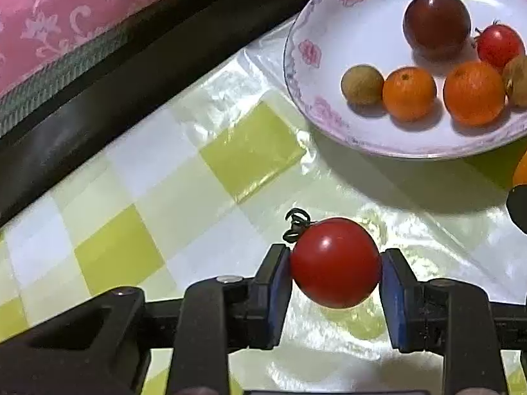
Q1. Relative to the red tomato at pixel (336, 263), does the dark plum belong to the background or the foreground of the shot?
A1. the background

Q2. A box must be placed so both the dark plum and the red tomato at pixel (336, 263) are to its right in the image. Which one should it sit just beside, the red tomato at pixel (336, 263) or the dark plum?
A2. the red tomato

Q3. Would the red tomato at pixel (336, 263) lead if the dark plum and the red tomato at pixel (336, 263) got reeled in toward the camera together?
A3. yes

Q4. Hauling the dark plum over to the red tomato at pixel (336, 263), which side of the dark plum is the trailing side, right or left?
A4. right

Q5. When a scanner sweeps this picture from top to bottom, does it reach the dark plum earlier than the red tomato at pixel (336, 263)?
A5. yes

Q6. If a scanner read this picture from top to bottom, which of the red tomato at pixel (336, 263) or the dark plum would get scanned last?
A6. the red tomato

